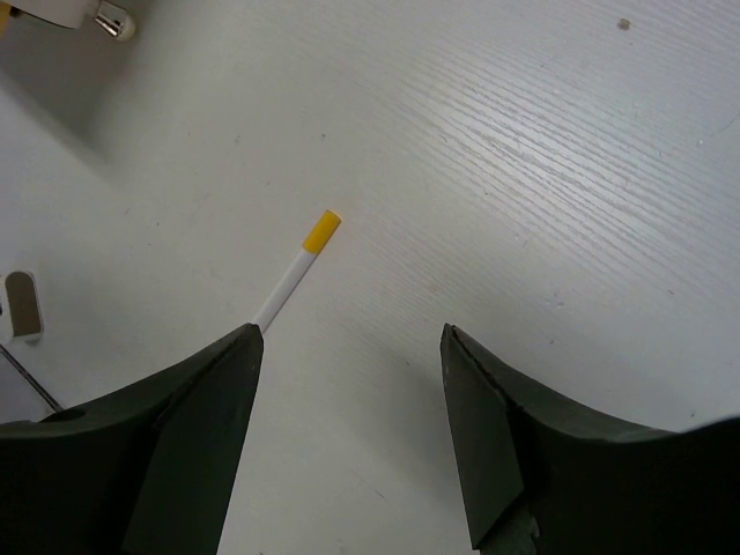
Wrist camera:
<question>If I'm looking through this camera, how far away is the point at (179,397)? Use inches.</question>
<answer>Somewhere near 3.5 inches.</answer>
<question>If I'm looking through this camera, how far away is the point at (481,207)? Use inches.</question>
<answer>Somewhere near 11.0 inches.</answer>
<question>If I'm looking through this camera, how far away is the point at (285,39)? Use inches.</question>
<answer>Somewhere near 12.4 inches.</answer>
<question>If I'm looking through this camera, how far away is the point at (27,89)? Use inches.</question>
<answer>Somewhere near 16.1 inches.</answer>
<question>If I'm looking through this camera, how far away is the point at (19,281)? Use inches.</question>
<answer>Somewhere near 16.3 inches.</answer>
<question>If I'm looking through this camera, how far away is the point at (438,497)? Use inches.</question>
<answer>Somewhere near 11.9 inches.</answer>
